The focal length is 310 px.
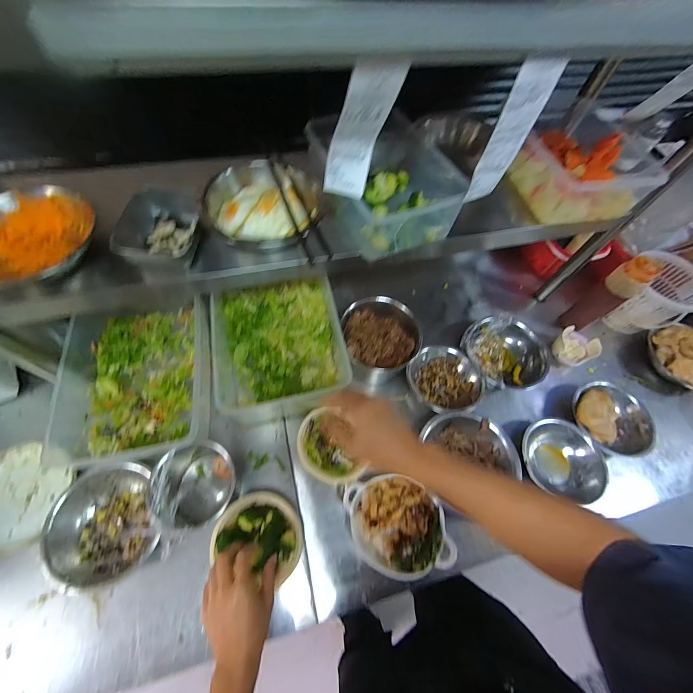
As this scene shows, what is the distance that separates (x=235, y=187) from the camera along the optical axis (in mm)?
478

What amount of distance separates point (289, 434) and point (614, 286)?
78.6 centimetres

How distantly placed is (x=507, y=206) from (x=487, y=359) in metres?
0.327

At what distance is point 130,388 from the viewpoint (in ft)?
2.179

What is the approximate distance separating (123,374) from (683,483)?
122.3 cm

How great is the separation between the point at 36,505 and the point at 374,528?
608 mm

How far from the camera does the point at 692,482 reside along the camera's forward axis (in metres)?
0.652

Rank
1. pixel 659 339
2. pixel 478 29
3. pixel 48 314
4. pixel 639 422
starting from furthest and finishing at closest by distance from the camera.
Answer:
1. pixel 659 339
2. pixel 639 422
3. pixel 48 314
4. pixel 478 29

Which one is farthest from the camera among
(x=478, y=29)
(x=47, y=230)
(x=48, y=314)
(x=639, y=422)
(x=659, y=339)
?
(x=659, y=339)

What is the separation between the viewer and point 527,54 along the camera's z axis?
1.000ft

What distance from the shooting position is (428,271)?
0.877m

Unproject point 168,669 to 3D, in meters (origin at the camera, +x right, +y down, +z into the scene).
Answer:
(-0.275, 0.499, 0.476)

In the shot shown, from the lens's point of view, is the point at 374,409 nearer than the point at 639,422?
Yes

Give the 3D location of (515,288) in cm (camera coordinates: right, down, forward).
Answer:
(48.5, -16.6, 88.5)

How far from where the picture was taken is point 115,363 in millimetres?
674

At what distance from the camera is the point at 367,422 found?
36.9 centimetres

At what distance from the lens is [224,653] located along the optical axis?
1.241ft

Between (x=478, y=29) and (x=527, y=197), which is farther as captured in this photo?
(x=527, y=197)

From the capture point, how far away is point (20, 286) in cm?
44.6

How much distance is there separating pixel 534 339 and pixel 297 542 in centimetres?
67.3

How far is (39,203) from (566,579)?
0.827m

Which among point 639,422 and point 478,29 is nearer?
point 478,29

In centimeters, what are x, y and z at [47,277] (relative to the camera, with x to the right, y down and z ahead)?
(-40.6, -9.4, 41.9)
